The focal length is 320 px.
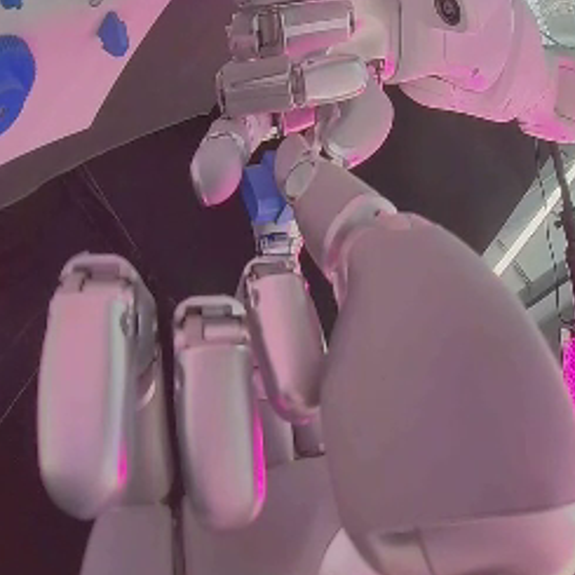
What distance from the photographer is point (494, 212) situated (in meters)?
1.180

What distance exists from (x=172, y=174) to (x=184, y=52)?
1.791 ft

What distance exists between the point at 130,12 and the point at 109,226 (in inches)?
27.97

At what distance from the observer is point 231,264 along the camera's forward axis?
964mm

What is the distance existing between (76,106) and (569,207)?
82.1 centimetres

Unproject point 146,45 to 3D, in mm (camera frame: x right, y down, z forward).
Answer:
(-144, -182, 260)

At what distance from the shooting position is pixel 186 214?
89.3 cm

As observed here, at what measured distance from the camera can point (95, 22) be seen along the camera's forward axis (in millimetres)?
175

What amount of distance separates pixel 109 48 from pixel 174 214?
28.38 inches

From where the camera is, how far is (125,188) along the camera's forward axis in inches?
31.96

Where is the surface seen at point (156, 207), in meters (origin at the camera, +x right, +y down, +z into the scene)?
(-0.379, -0.176, 0.863)

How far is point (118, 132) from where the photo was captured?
0.372 metres

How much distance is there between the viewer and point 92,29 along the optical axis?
0.179 m

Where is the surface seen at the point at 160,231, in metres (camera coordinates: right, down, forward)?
(-0.369, -0.125, 0.883)

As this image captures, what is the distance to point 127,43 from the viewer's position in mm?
192

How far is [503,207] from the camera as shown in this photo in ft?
3.902
